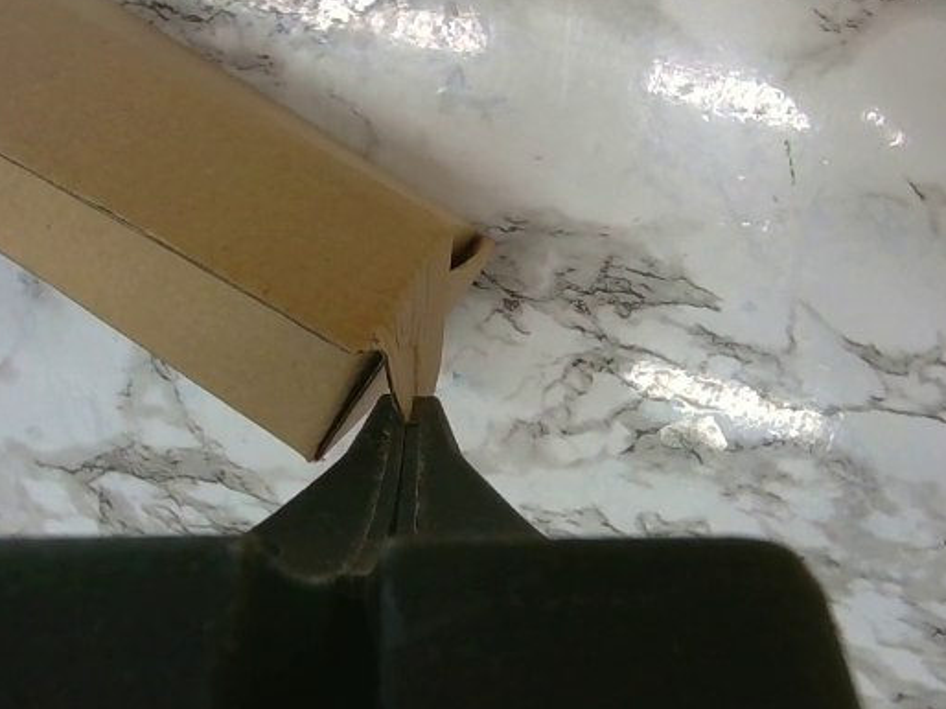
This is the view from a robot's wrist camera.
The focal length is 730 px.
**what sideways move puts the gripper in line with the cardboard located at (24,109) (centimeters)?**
8.5 cm left

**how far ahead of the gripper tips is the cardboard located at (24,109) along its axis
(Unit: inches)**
2.2 in

